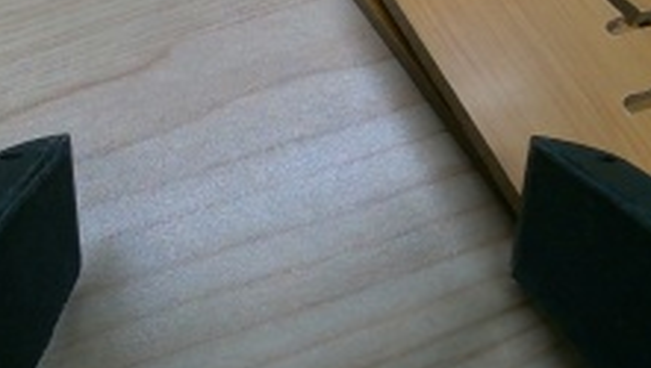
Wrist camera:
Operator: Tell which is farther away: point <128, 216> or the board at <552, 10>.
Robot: the board at <552, 10>
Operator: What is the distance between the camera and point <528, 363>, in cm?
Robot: 11.0 cm
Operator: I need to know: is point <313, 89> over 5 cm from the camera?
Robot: yes
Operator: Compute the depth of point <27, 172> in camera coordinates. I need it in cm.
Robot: 7.5 cm
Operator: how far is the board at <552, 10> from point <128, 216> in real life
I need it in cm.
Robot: 9.3 cm
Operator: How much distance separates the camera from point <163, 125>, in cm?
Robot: 11.7 cm
